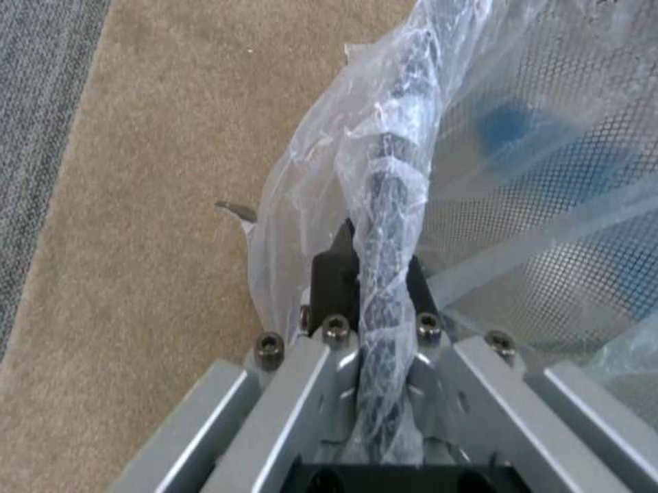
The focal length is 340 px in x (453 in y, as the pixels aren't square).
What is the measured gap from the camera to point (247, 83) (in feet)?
1.373

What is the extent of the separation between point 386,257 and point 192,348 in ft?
1.055

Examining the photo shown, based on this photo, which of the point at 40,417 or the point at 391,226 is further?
the point at 40,417

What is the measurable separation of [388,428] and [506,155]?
20.0cm

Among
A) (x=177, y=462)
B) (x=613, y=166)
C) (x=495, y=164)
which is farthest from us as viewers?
(x=495, y=164)

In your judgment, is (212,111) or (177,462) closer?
(177,462)

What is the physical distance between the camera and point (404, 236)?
0.103 m

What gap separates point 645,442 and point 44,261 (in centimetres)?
45.4

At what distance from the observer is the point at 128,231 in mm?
367

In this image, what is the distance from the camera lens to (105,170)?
37.0 cm

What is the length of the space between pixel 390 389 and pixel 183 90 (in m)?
0.400

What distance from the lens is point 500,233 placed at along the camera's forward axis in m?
0.261

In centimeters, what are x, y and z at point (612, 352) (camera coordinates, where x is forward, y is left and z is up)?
(21.0, -18.3, -5.0)

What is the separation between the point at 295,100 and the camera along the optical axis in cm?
42.8

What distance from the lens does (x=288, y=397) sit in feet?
0.249

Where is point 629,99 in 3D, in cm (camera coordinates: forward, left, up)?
(18.6, -17.1, 6.4)

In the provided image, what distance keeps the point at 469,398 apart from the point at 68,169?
1.423 feet

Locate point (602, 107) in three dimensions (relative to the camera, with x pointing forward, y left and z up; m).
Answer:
(0.195, -0.164, 0.064)

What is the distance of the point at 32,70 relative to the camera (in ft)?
1.237

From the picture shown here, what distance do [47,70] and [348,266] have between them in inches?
17.68

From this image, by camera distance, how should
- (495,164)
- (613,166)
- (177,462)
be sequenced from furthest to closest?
(495,164) > (613,166) > (177,462)

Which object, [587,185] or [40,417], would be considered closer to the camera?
[587,185]

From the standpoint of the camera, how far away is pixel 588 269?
22.1 centimetres
